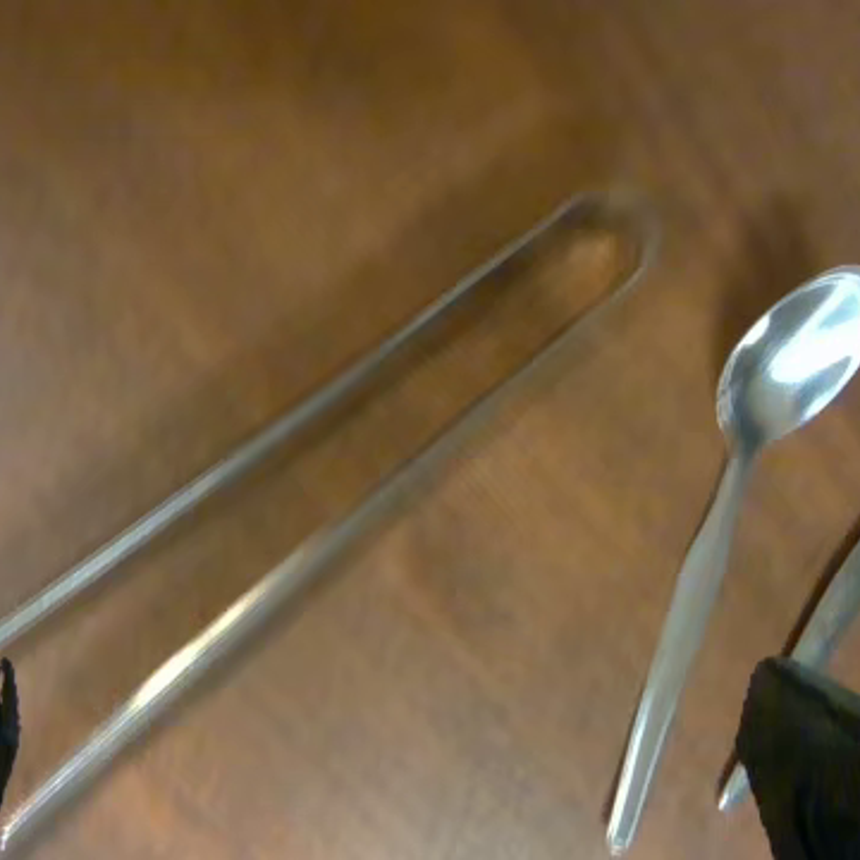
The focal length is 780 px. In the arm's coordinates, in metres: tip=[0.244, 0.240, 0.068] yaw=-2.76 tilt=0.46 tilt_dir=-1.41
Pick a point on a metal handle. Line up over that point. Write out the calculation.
Metal handle: pixel (701, 574)
Spot straight below the gripper: (340, 580)
Error right in the picture ≈ 0.086 m
Error up in the picture ≈ 0.000 m
Picture right, in the arm's axes = (cos(yaw), sin(yaw)) = (cos(-2.76), sin(-2.76)) = (-0.928, -0.372)
Picture up, in the arm's axes = (-sin(yaw), cos(yaw)) = (0.372, -0.928)
Move = error right * picture right + error up * picture up = 0.086 * (-0.928, -0.372) + 0.000 * (0.372, -0.928) = (-0.080, -0.032) m
Goal = tip + move = (0.244, 0.240) + (-0.080, -0.032) = (0.164, 0.208) m
Length of the move = sqrt((-0.080)^2 + (-0.032)^2) = 0.086 m
Lined up before moving (within 0.02 m)? 0.086 >= 0.02, so no
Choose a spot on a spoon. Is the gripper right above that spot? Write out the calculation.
Spoon: pixel (801, 349)
Spot straight below the gripper: (340, 580)
Error right in the picture ≈ 0.101 m
Error up in the picture ≈ 0.052 m
Picture right, in the arm's axes = (cos(yaw), sin(yaw)) = (cos(-2.76), sin(-2.76)) = (-0.928, -0.372)
Picture up, in the arm's axes = (-sin(yaw), cos(yaw)) = (0.372, -0.928)
Move = error right * picture right + error up * picture up = 0.101 * (-0.928, -0.372) + 0.052 * (0.372, -0.928) = (-0.074, -0.086) m
Goal = tip + move = (0.244, 0.240) + (-0.074, -0.086) = (0.170, 0.154) m
Length of the move = sqrt((-0.074)^2 + (-0.086)^2) = 0.113 m
Lined up (within 0.02 m)? 0.113 >= 0.02, so no
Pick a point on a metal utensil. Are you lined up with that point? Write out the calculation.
Metal utensil: pixel (610, 211)
Spot straight below the gripper: (340, 580)
Error right in the picture ≈ 0.061 m
Error up in the picture ≈ 0.085 m
Picture right, in the arm's axes = (cos(yaw), sin(yaw)) = (cos(-2.76), sin(-2.76)) = (-0.928, -0.372)
Picture up, in the arm's axes = (-sin(yaw), cos(yaw)) = (0.372, -0.928)
Move = error right * picture right + error up * picture up = 0.061 * (-0.928, -0.372) + 0.085 * (0.372, -0.928) = (-0.025, -0.102) m
Goal = tip + move = (0.244, 0.240) + (-0.025, -0.102) = (0.219, 0.138) m
Length of the move = sqrt((-0.025)^2 + (-0.102)^2) = 0.105 m
Lined up (within 0.02 m)? 0.105 >= 0.02, so no
